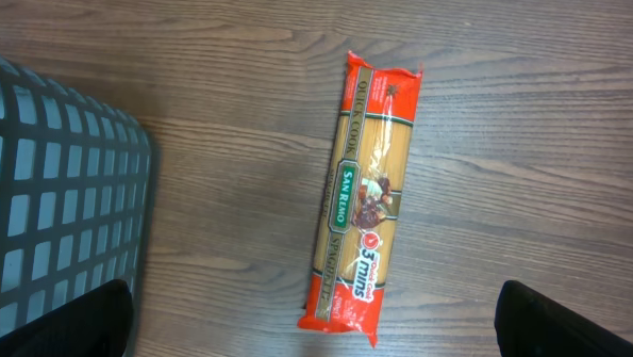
In this image, the depth of the point at x=15, y=22 is roughly 17.6in.
From the viewpoint of this photo, the point at x=199, y=68 is 16.7in away.
The range from the camera to the point at x=489, y=171 is 15.6in.
The distance from the camera to the point at x=84, y=102 is 11.2in.
